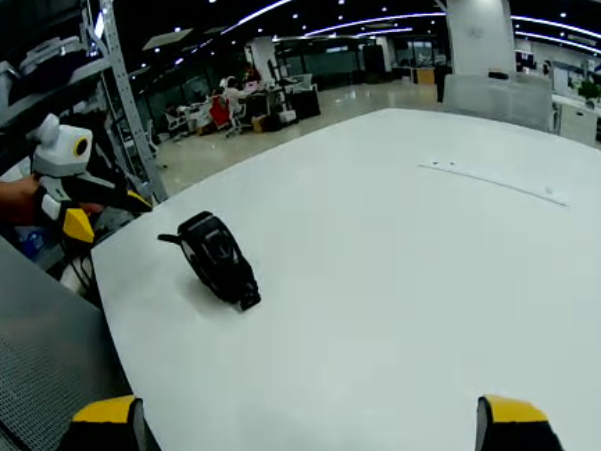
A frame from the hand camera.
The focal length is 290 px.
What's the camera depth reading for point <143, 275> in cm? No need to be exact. 39 centimetres
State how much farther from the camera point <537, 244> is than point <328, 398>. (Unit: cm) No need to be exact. 9 centimetres
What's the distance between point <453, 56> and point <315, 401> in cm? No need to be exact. 619 centimetres
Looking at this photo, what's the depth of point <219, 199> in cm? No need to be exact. 57 centimetres
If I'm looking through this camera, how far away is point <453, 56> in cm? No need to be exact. 442 centimetres
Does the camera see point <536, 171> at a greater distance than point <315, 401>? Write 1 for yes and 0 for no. 1
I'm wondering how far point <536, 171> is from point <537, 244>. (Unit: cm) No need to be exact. 29 centimetres
